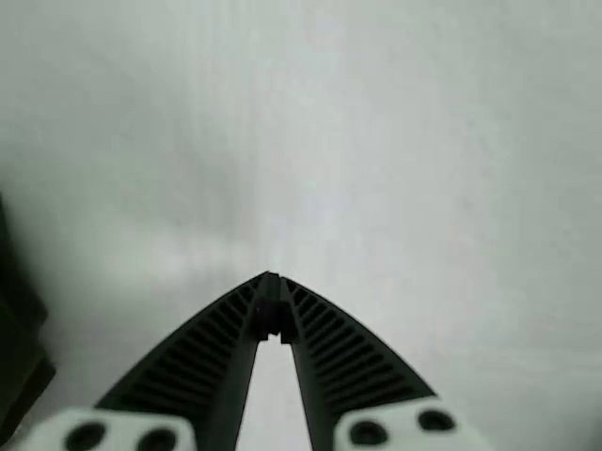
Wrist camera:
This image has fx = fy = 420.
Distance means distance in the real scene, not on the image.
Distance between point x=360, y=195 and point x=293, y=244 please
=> ~28 mm
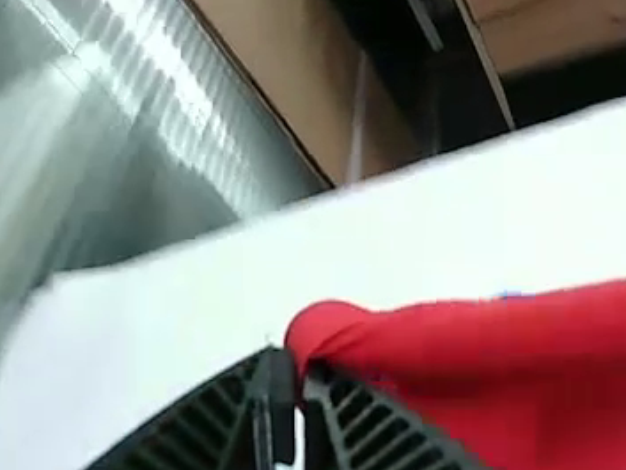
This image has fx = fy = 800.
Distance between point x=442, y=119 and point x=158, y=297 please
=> ~1461 mm
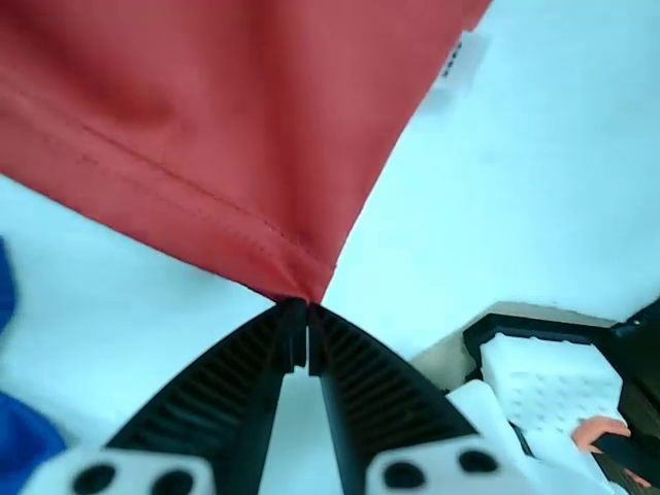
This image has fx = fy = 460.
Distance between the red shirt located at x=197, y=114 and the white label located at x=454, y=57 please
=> ~68 mm
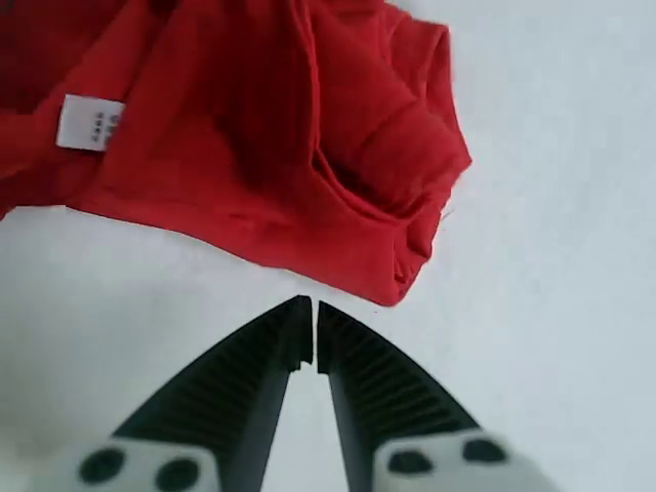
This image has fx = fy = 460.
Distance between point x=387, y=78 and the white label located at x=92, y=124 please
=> ~98 mm
